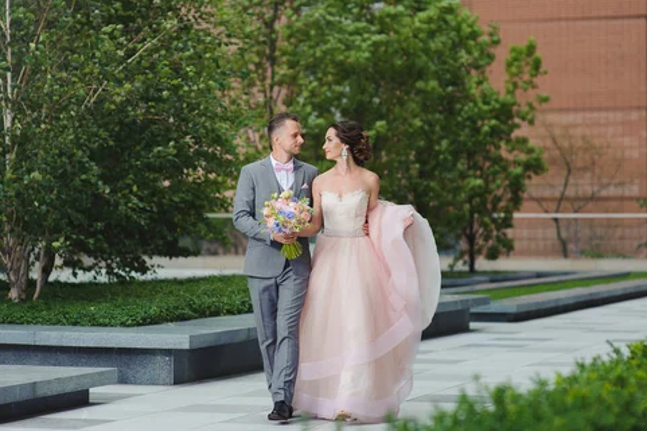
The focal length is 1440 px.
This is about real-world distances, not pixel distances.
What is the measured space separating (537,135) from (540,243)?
224 inches

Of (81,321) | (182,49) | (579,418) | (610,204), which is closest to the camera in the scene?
(579,418)

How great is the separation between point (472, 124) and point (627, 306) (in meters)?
7.59

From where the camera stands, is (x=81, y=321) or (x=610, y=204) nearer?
(x=81, y=321)

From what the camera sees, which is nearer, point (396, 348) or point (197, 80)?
point (396, 348)

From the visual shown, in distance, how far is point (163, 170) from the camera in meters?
18.5

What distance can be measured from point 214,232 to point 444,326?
17.7ft

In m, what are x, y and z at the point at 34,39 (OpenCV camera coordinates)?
(-3.34, -2.03, 16.68)

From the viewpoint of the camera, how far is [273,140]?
1069 centimetres

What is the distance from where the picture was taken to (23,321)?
551 inches

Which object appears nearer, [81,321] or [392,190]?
[81,321]

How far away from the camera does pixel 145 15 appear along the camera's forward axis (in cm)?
1935

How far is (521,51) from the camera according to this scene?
111 feet

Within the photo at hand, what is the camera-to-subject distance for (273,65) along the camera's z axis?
29.6m

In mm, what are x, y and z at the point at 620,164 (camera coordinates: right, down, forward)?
(9491, -1610, 45977)

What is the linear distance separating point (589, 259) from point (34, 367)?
3065 cm

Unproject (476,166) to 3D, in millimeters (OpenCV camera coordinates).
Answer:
(3455, -1106, 32484)

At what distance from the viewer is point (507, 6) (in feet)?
155

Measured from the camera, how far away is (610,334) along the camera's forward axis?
61.9ft

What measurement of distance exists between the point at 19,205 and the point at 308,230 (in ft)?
18.7

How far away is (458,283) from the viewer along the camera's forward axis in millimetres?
29103

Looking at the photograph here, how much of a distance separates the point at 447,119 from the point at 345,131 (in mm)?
20929

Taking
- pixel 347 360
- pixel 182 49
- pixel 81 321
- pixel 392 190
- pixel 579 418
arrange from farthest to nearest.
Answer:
pixel 392 190 > pixel 182 49 > pixel 81 321 > pixel 347 360 > pixel 579 418
